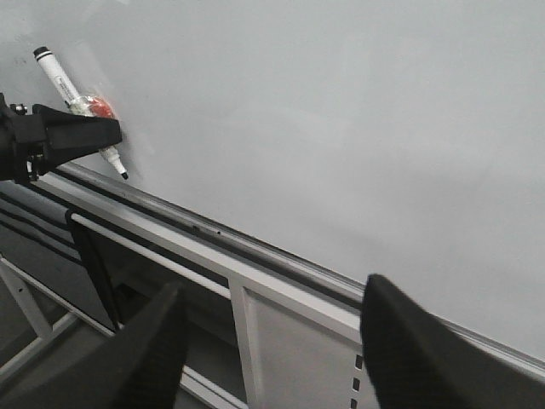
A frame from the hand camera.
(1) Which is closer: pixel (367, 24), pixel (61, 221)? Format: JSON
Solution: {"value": "pixel (367, 24)"}
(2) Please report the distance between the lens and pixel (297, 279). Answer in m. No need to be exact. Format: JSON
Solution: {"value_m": 0.39}
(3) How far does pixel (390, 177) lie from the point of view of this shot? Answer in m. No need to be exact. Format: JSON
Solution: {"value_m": 0.27}
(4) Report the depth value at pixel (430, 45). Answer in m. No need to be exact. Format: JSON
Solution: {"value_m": 0.21}
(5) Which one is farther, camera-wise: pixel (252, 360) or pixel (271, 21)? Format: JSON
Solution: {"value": "pixel (252, 360)"}
